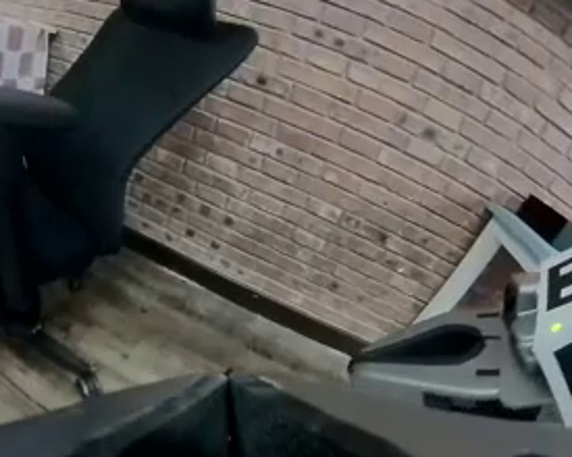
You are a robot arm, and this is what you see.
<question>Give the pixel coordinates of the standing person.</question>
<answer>I can't answer that: there isn't a standing person in the photo.</answer>
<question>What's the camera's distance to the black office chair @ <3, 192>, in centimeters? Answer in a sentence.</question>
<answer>The depth of the black office chair @ <3, 192> is 27.0 cm.</answer>
